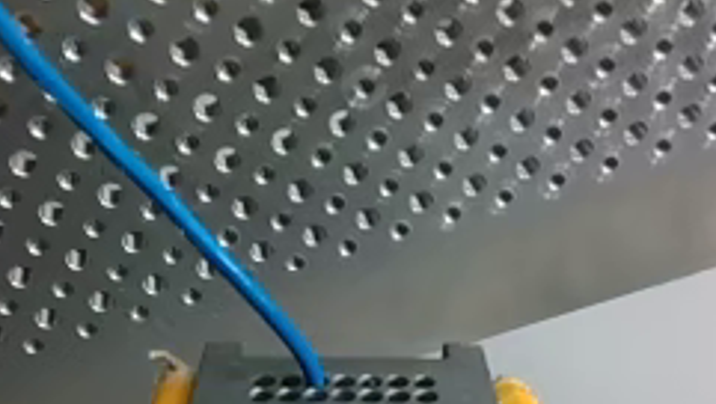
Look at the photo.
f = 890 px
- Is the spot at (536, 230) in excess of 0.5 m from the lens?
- no
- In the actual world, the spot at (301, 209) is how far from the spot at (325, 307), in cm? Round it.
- 5 cm
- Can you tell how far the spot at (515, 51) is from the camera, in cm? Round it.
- 30 cm
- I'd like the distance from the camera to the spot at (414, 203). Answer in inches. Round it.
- 13 in
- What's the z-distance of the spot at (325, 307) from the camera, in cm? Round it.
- 34 cm
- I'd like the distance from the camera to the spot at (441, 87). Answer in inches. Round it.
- 12 in
